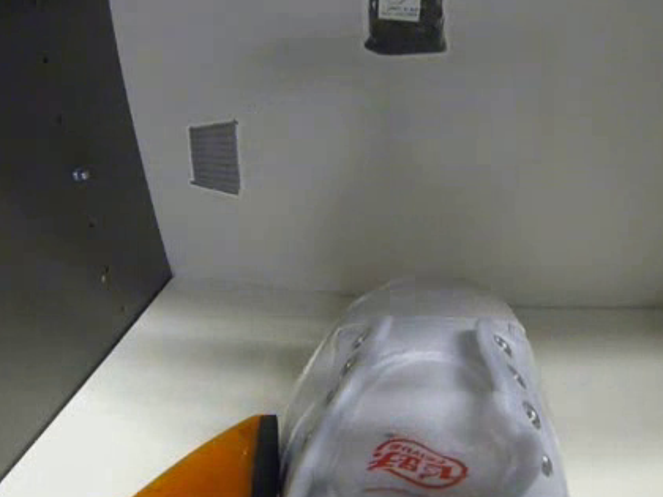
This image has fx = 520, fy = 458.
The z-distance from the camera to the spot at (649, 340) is 23.6cm.
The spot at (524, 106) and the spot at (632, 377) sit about 16.2cm from each other.
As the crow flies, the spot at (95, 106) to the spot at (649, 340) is 32.4cm.
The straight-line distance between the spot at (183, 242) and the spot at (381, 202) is 12.7cm.
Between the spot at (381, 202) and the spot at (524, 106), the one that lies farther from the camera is the spot at (381, 202).
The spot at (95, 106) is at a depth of 21.9cm.
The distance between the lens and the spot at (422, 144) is 22.2cm.
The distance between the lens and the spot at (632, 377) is 21.7cm.
